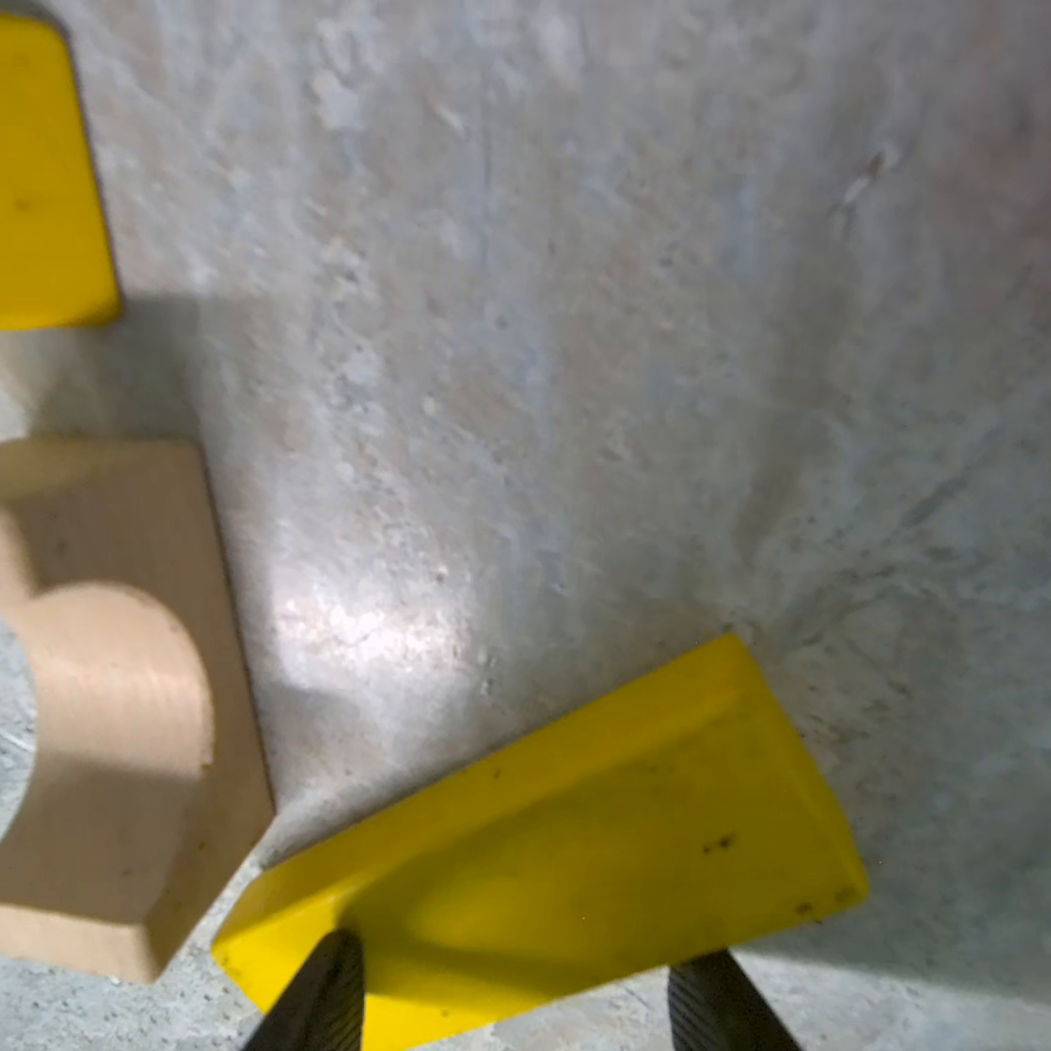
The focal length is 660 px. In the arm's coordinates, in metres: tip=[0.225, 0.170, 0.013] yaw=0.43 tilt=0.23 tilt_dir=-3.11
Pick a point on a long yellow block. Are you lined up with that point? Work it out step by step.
Long yellow block: at (646, 834)
Where the gripper would land: (500, 963)
Gap right in the picture ≈ 0.019 m
Gap up in the picture ≈ 0.029 m
Picture right, in the arm's axes = (cos(yaw), sin(yaw)) = (cos(0.43), sin(0.43)) = (0.909, 0.417)
Picture up, in the arm's axes = (-sin(yaw), cos(yaw)) = (-0.417, 0.909)
Move = gap right × picture right + gap up × picture up = 0.019 × (0.909, 0.417) + 0.029 × (-0.417, 0.909) = (0.005, 0.034) m
Goal = tip + move = (0.225, 0.170) + (0.005, 0.034) = (0.230, 0.204) m
Length of the move = √(0.005² + 0.034²) = 0.034 m
Lined up (within 0.02 m)? 0.034 ≥ 0.02, so no
